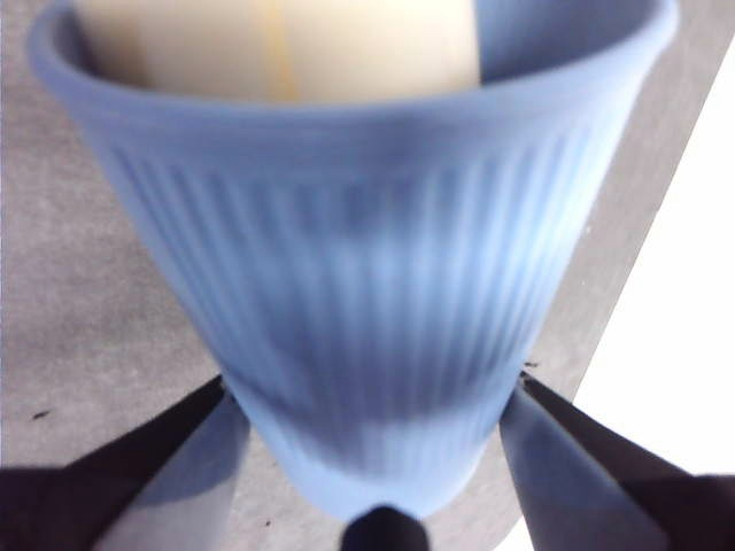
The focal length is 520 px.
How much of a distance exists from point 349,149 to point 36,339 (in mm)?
173

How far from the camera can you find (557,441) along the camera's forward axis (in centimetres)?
9.7

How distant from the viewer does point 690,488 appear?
0.065 meters

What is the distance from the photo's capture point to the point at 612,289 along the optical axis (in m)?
0.669

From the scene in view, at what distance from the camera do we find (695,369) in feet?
2.000

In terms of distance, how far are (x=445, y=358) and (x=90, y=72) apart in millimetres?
68

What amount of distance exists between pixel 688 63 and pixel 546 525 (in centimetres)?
54.4

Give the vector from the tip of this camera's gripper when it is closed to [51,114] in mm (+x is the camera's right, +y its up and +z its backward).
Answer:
(-95, 73, -18)

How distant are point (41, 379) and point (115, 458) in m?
0.131

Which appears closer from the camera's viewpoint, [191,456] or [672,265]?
[191,456]

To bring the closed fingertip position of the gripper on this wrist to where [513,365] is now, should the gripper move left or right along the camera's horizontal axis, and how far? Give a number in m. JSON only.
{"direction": "right", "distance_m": 0.025}

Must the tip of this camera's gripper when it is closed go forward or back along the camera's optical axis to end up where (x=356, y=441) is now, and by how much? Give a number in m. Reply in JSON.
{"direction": "back", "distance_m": 0.041}

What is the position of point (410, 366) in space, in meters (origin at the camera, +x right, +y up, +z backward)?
(0.005, -0.014, -0.078)

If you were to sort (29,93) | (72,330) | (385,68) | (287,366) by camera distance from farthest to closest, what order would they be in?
(72,330) → (29,93) → (385,68) → (287,366)

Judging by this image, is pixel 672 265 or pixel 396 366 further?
pixel 672 265

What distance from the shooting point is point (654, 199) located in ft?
2.022

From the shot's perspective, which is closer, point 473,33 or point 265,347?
point 265,347

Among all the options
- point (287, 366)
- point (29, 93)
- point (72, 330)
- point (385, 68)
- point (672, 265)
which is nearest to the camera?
point (287, 366)

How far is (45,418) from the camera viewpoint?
7.64 inches

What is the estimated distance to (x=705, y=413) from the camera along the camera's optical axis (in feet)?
2.000

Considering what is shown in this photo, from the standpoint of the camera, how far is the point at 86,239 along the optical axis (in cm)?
17.6

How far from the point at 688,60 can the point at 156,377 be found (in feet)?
1.776

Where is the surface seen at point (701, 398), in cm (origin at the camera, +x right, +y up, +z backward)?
(38.0, -14.7, -61.0)

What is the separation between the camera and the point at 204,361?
23.8 centimetres

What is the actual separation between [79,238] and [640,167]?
522 mm

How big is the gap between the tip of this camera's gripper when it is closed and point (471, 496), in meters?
0.571

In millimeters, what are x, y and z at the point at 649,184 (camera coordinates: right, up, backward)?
(302, 100, -577)
